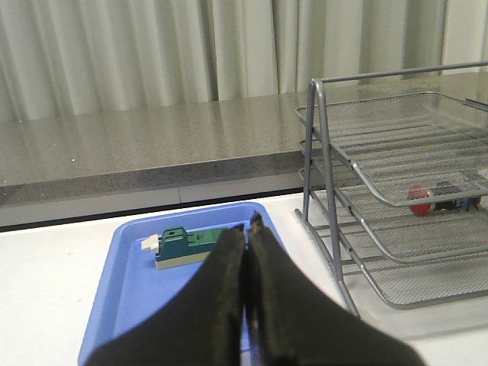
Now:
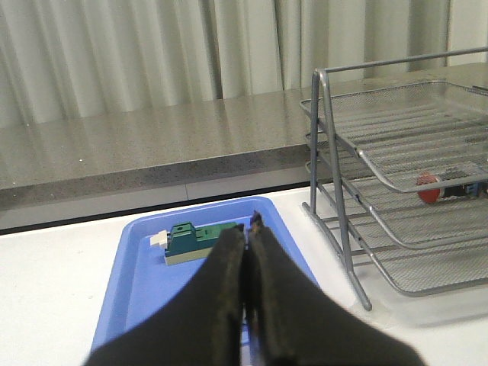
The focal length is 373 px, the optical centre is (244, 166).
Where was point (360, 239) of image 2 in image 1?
[350, 249]
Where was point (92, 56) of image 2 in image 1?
[88, 54]
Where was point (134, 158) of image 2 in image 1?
[127, 160]
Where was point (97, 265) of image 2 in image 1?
[87, 268]
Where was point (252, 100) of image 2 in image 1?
[247, 103]
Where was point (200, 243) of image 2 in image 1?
[192, 248]
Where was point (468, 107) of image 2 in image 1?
[461, 120]
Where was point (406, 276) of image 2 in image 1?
[394, 288]
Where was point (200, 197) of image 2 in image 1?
[193, 200]
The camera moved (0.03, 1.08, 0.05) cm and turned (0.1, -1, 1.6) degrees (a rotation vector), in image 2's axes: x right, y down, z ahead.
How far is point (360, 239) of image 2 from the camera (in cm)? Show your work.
Match in image 1: (350, 249)
Lens distortion: small
With the camera's turn undone = (350, 249) rotated by (-0.1, 1, -1.6) degrees = (359, 247)
Disparity in y = 247 - 239 = 8 px, too small to triangulate
Estimated depth ≈ 44.8 cm
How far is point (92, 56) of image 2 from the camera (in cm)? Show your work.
Match in image 1: (88, 54)
Lens distortion: small
With the camera's turn undone = (88, 54) rotated by (-0.1, 1, -1.6) degrees = (93, 60)
Disparity in y = 60 - 56 = 4 px, too small to triangulate
Estimated depth ≈ 119.7 cm
